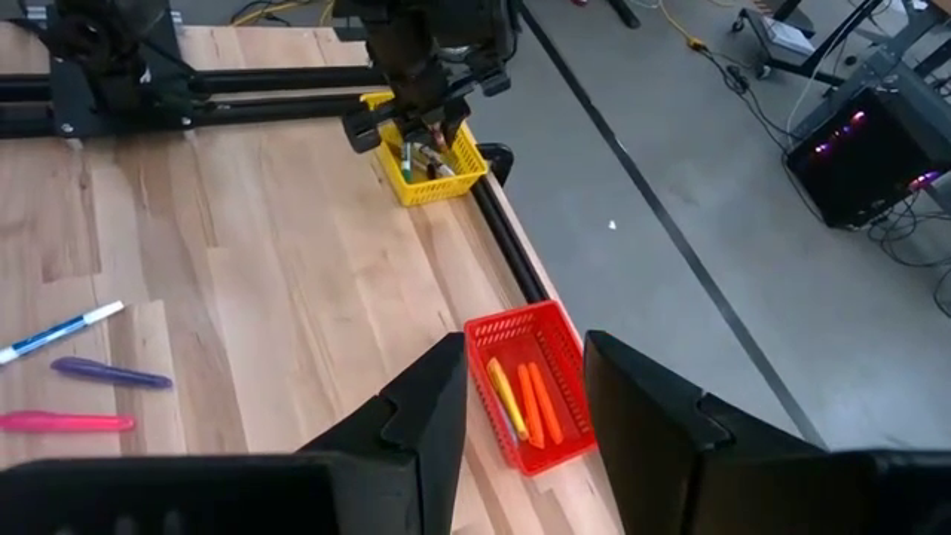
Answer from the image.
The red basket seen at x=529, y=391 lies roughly 41 cm from the fingertips.
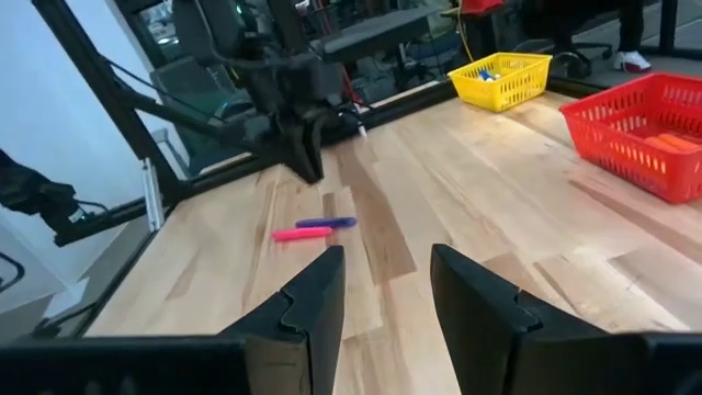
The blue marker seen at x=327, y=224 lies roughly 35 cm from the fingertips.
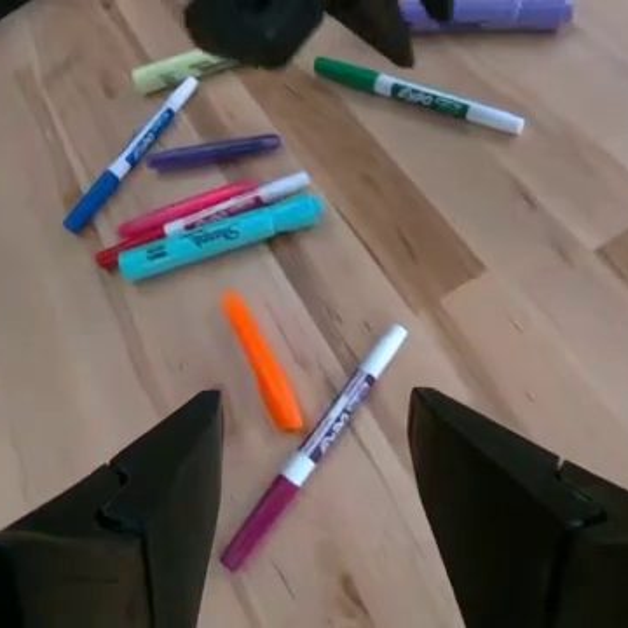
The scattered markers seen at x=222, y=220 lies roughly 23 cm from the fingertips.
